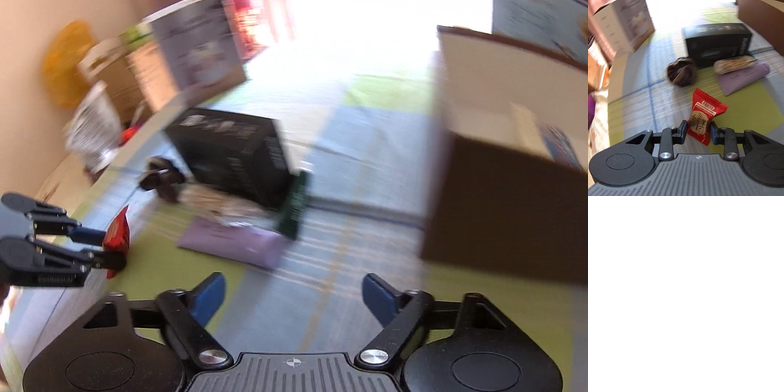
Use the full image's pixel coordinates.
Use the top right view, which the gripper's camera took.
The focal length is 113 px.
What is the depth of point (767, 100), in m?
0.184
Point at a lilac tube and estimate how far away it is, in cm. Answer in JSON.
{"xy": [745, 77], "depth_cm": 19.2}
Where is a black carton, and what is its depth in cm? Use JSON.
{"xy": [717, 45], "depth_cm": 18.4}
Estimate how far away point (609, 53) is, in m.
1.016
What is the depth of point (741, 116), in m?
0.176
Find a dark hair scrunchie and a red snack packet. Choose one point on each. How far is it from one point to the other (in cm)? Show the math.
Dark hair scrunchie: pixel (682, 72), depth ≈ 17.1 cm
Red snack packet: pixel (703, 120), depth ≈ 13.7 cm
Gap in the image plane ≈ 7.4 cm
Depth gap = 17.1 − 13.7 = 3.4 cm
Distance = √(gap in the image plane² + depth gap²) = √(7.4² + 3.4²) = 8.1 cm
